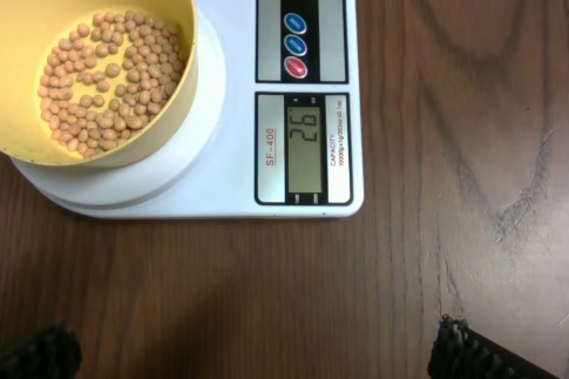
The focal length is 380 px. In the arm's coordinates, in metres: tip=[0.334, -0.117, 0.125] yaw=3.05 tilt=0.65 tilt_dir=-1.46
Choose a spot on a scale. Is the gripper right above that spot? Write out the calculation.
Scale: at (258, 158)
Spot straight below the gripper: (289, 309)
Gap right in the picture ≈ -0.016 m
Gap up in the picture ≈ 0.085 m
Picture right, in the arm's axes = (cos(yaw), sin(yaw)) = (cos(3.05), sin(3.05)) = (-0.996, 0.091)
Picture up, in the arm's axes = (-sin(yaw), cos(yaw)) = (-0.091, -0.996)
Move = gap right · picture right + gap up · picture up = -0.016 · (-0.996, 0.091) + 0.085 · (-0.091, -0.996) = (0.008, -0.086) m
Target = tip + move = (0.334, -0.117) + (0.008, -0.086) = (0.342, -0.203) m
Distance to move = √(0.008² + (-0.086)²) = 0.086 m
Lined up (within 0.02 m)? 0.086 ≥ 0.02, so no
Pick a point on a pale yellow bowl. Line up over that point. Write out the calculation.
Pale yellow bowl: at (11, 29)
Spot straight below the gripper: (289, 309)
Gap right in the picture ≈ -0.140 m
Gap up in the picture ≈ 0.146 m
Picture right, in the arm's axes = (cos(yaw), sin(yaw)) = (cos(3.05), sin(3.05)) = (-0.996, 0.091)
Picture up, in the arm's axes = (-sin(yaw), cos(yaw)) = (-0.091, -0.996)
Move = gap right · picture right + gap up · picture up = -0.140 · (-0.996, 0.091) + 0.146 · (-0.091, -0.996) = (0.126, -0.158) m
Target = tip + move = (0.334, -0.117) + (0.126, -0.158) = (0.460, -0.275) m
Distance to move = √(0.126² + (-0.158)²) = 0.202 m
Lined up to begin with (within 0.02 m)? 0.202 ≥ 0.02, so no
